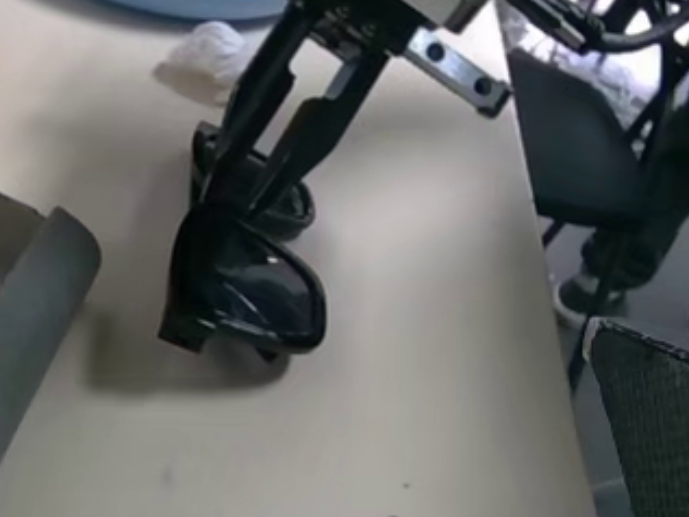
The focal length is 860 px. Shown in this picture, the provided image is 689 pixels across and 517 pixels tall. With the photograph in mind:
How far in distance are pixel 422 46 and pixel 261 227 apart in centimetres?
7.8

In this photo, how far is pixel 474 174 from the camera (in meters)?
0.404

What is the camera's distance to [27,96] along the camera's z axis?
354 millimetres

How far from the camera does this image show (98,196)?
309 millimetres

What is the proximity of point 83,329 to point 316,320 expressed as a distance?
0.070m

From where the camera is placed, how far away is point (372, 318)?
0.976 ft

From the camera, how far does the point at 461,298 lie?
32.2 centimetres

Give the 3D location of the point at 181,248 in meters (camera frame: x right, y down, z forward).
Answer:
(-0.047, -0.003, 0.242)

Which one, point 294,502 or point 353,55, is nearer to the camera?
point 294,502

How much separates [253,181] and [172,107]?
13.9cm

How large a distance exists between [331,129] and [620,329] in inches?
6.88

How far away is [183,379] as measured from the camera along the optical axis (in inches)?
9.74

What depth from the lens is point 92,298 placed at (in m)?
0.264

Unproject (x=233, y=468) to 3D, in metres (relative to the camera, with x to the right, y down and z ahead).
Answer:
(-0.030, 0.057, 0.227)

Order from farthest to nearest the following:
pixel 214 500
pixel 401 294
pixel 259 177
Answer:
1. pixel 401 294
2. pixel 259 177
3. pixel 214 500

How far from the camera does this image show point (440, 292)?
321 mm

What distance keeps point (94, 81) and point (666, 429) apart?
1.111 ft

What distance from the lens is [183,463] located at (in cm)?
22.3

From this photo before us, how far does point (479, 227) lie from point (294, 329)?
145mm

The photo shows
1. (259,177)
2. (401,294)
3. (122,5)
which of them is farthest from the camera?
(122,5)

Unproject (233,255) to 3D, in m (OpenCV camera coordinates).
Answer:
(-0.032, -0.001, 0.249)

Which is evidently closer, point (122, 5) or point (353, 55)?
point (353, 55)
